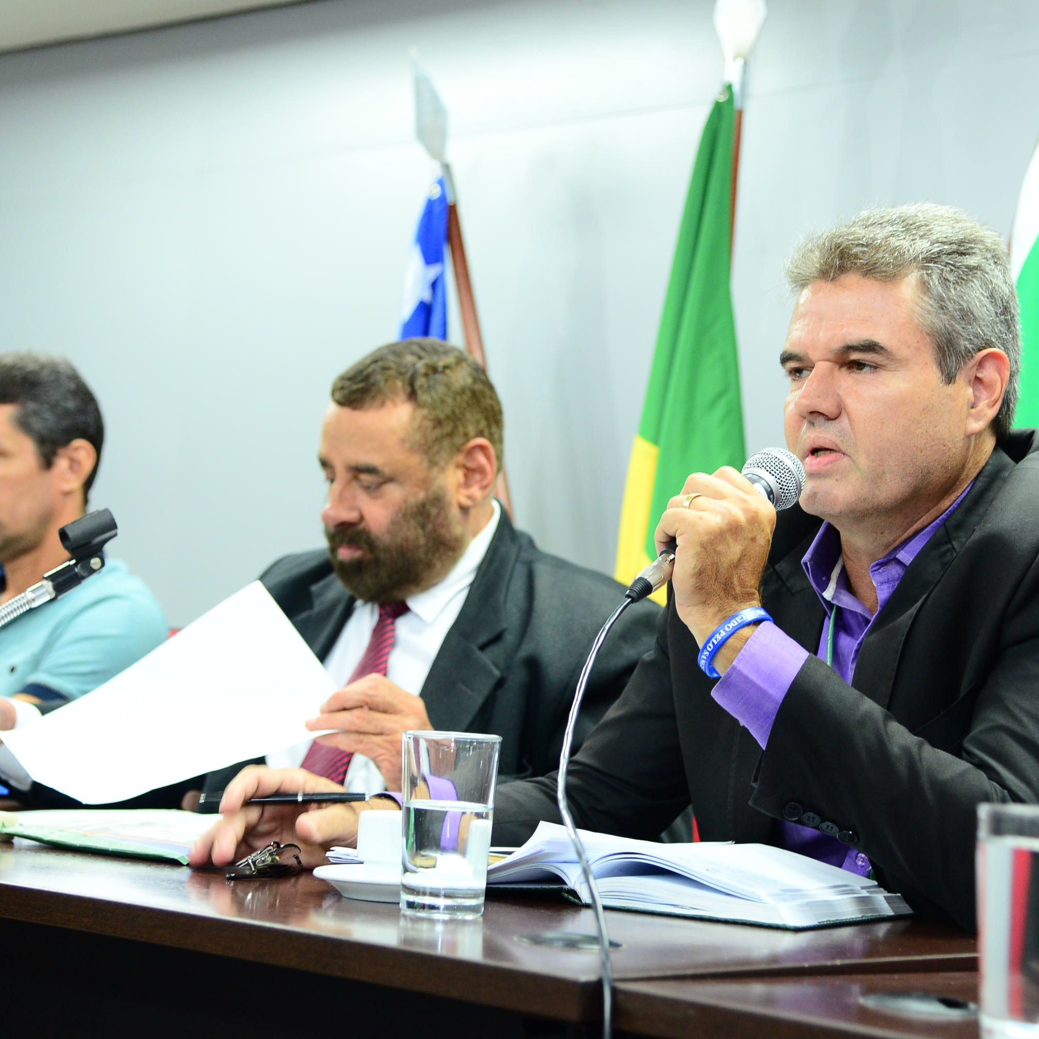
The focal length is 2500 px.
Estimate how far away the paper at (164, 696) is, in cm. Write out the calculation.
Edges: (21, 788), (301, 635)
Actual size ~ 29.7 cm
Size in the image = sqrt((301 - 21)**2 + (788 - 635)**2) = 319 px
Depth = focal length * actual size / size in the image = 2500 * 29.7 / 319 = 232.8 cm
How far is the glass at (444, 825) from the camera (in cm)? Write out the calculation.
Edges: (452, 732), (441, 919)
Actual size ~ 13.1 cm
Size in the image = sqrt((452 - 441)**2 + (919 - 732)**2) = 187 px
Depth = focal length * actual size / size in the image = 2500 * 13.1 / 187 = 175.1 cm
